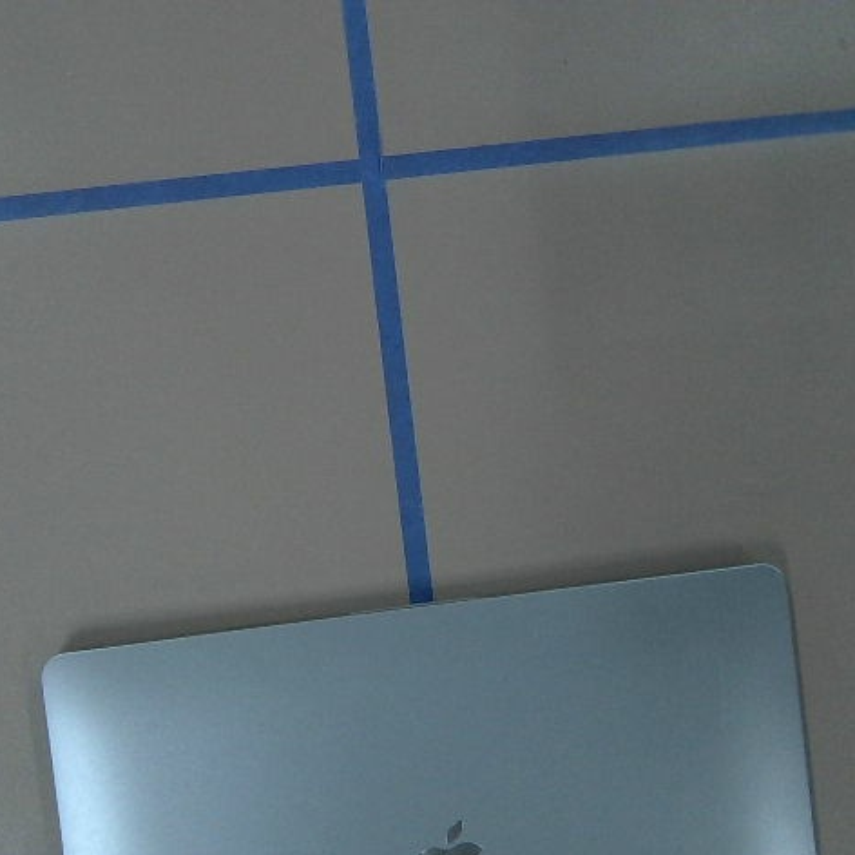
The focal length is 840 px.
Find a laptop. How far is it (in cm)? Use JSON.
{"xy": [609, 725], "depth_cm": 34.1}
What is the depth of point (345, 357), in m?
0.345
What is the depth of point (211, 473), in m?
0.344
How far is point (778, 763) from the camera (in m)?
0.343
